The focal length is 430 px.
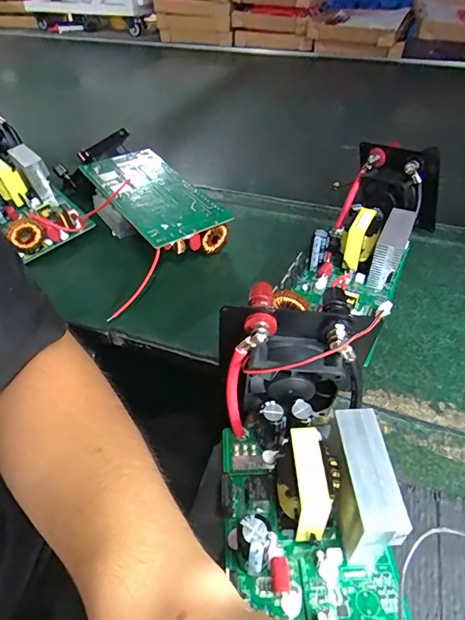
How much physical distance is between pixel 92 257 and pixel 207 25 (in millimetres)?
1060

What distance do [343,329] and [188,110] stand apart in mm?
1351

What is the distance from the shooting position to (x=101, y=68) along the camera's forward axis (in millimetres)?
1481

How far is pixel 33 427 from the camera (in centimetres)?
25.0

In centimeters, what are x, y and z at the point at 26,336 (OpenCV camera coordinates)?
(-13.0, 1.6, 26.9)

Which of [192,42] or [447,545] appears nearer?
[447,545]

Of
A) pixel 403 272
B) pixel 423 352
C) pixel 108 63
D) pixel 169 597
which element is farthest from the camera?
pixel 108 63

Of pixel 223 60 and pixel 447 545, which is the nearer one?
pixel 447 545

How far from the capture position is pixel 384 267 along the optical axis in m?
0.40

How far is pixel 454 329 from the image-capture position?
0.38m

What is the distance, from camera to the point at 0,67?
1568 mm

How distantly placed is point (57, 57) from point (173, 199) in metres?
1.40

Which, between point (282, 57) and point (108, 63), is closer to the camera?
point (282, 57)

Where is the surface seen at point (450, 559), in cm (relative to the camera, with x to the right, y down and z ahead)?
(12.4, 14.2, 24.4)

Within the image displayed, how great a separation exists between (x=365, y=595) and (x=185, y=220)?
34.8cm

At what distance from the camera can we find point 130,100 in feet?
4.88

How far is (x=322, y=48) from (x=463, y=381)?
3.634 ft

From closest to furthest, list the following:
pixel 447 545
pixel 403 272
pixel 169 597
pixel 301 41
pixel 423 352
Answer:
1. pixel 169 597
2. pixel 447 545
3. pixel 423 352
4. pixel 403 272
5. pixel 301 41

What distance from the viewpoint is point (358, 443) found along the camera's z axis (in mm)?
239

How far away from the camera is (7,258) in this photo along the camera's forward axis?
0.872 ft

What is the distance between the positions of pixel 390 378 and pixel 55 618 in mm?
329

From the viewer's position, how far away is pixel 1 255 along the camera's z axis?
0.26 m

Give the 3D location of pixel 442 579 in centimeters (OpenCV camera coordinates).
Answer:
(11.7, 15.0, 23.7)
